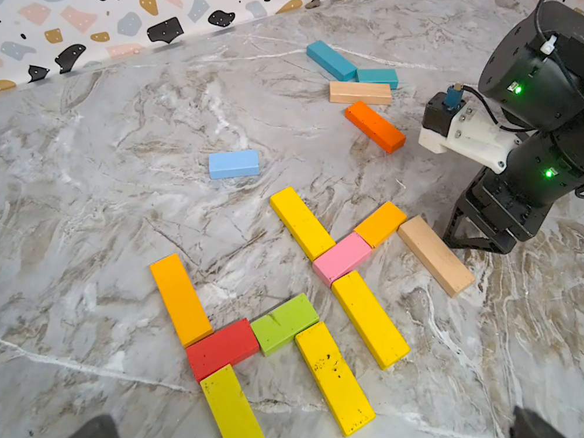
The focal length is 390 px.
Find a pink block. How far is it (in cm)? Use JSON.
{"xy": [342, 257], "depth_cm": 41.0}
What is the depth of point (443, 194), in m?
0.486
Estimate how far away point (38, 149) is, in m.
0.489
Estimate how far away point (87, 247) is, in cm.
41.9
